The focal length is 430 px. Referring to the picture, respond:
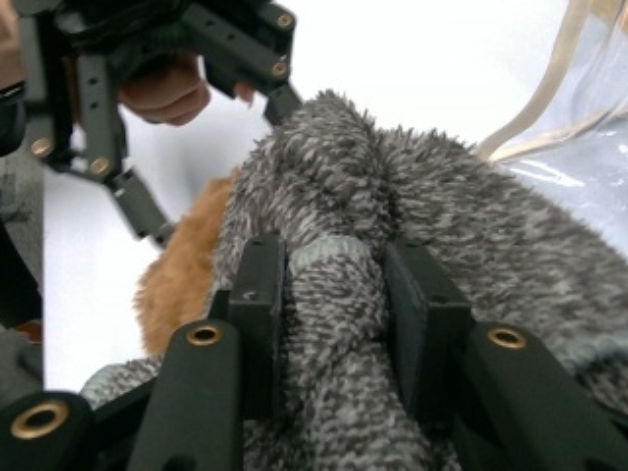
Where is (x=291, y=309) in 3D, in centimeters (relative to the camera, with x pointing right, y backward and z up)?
(-0.5, -8.4, -1.4)

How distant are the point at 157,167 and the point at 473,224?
0.277m

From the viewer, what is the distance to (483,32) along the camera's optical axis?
0.406 m

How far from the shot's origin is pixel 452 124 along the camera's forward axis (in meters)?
0.335

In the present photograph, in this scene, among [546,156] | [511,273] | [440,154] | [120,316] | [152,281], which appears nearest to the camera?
[511,273]

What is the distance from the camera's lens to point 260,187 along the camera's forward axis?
0.374 feet

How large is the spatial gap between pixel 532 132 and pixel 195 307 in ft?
0.932

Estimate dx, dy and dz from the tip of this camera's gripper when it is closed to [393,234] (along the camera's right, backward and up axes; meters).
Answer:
(0.019, -0.001, 0.007)

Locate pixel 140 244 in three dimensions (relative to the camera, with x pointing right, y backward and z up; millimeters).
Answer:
(-120, -288, -6)

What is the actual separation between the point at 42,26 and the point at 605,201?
32.0cm

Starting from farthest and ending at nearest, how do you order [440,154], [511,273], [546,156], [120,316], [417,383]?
[546,156], [120,316], [440,154], [511,273], [417,383]

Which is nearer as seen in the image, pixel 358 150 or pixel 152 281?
pixel 358 150

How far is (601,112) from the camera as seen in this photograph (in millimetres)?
329

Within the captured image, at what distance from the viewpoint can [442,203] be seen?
12.2 cm

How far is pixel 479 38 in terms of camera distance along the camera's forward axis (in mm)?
400

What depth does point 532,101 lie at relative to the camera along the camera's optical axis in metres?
0.233

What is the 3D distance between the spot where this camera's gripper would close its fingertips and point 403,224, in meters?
0.026

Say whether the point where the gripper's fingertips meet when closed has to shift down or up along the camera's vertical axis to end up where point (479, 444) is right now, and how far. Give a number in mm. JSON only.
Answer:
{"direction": "down", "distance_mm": 25}

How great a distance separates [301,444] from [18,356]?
354mm

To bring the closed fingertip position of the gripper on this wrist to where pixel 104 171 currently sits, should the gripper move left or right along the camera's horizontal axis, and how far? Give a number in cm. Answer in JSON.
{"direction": "left", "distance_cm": 7.9}

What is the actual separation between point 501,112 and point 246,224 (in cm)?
29.2

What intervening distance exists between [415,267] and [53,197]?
1.070ft

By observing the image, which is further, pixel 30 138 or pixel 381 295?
pixel 30 138

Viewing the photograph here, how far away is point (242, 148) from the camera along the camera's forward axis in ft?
1.104

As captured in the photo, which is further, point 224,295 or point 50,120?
point 50,120

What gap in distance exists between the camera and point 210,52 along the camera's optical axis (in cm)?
17.3

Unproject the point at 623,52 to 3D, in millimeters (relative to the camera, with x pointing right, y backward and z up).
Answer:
(258, -371, 154)
